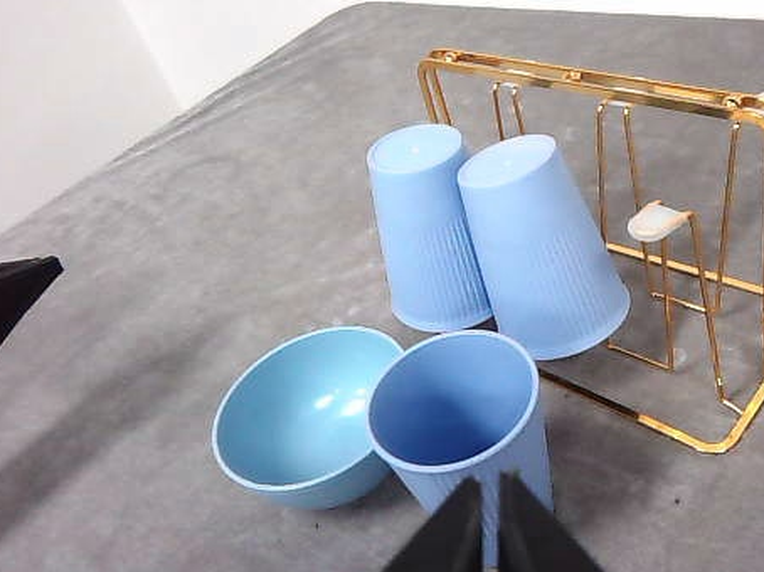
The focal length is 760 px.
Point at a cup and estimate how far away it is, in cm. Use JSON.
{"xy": [456, 414], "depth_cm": 38.0}
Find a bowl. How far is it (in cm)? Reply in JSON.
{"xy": [291, 439], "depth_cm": 48.0}
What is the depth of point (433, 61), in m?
0.447
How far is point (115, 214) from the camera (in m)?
0.796
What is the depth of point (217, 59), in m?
1.433
